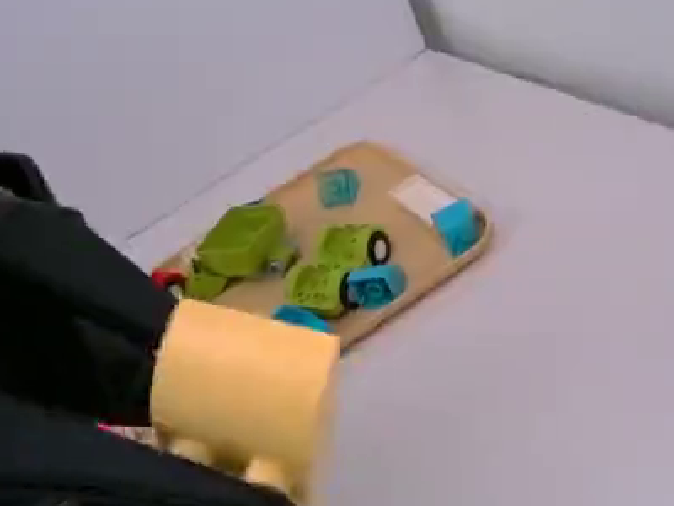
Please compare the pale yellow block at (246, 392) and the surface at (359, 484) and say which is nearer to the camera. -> The pale yellow block at (246, 392).
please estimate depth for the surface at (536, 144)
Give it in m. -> 0.585m.
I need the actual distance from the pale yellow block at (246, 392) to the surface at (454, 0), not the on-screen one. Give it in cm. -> 75.0cm.
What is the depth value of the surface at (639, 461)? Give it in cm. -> 32.3cm.
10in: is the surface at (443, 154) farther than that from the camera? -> Yes.
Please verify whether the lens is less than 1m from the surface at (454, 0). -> Yes.
